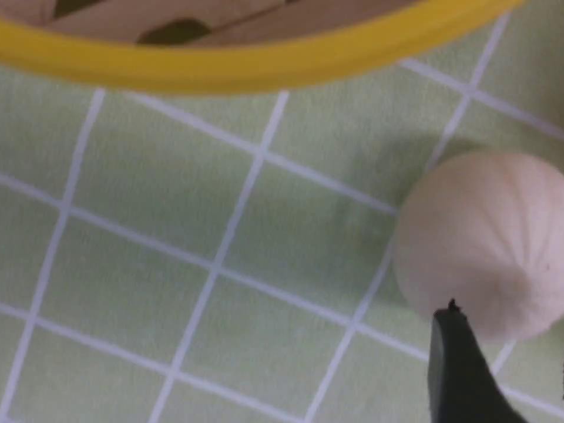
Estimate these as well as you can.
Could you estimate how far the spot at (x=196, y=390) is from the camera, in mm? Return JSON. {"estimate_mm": 182}
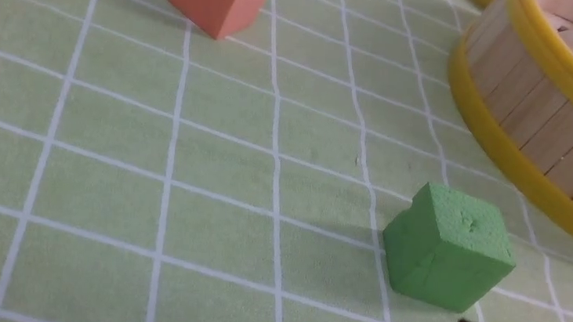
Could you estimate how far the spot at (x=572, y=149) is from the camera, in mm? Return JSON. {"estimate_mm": 379}
